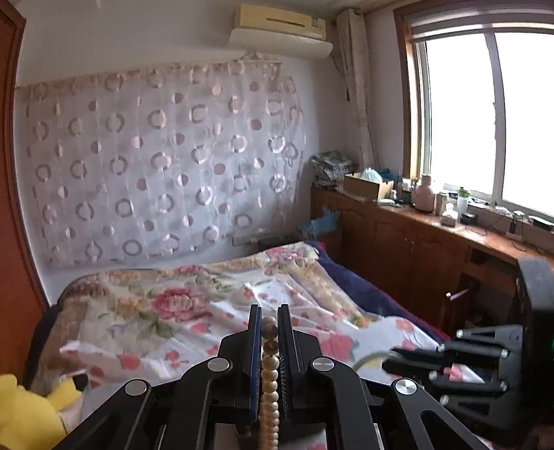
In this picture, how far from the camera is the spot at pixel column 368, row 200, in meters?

1.810 meters

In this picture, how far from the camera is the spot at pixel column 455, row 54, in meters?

1.335 meters

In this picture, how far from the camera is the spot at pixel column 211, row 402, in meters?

0.061 meters

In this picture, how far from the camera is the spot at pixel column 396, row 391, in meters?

0.060 meters

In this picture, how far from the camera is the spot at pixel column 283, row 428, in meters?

0.254 meters

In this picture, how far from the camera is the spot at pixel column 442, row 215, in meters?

1.350 meters

